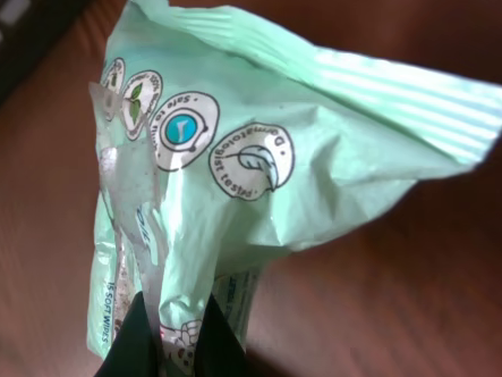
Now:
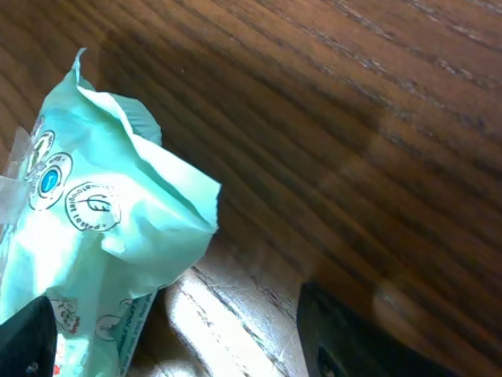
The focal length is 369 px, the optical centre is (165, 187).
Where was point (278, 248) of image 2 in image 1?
[468, 269]
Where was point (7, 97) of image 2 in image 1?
hidden
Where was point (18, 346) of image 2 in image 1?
on the gripper
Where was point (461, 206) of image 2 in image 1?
out of view
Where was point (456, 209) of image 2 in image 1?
out of view
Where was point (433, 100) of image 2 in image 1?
out of view
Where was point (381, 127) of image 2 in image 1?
out of view
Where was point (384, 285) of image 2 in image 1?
out of view
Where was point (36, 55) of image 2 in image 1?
hidden
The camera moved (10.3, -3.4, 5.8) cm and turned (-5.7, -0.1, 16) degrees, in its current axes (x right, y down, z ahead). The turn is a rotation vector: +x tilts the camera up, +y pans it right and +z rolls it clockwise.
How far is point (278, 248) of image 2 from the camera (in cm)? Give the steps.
Match in image 1: (468, 269)
Lens distortion: small
Without the rotation = (468, 269) rotated by (5.7, 0.1, -16) degrees = (473, 146)
Shift in x = 473 - 278 = 195 px
Pixels from centre = 473 - 165 = 308 px
Depth = (focal length × move right - pixels from centre × move ahead) / shift = (369 × 10.3 - 308 × 5.8) / 195 = (3800.7 - 1786.4) / 195 = 2014.3 / 195 = 10.3 cm
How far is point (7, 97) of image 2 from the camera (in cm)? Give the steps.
Match in image 1: hidden, so can't triangulate
Depth ≈ 15.7 cm
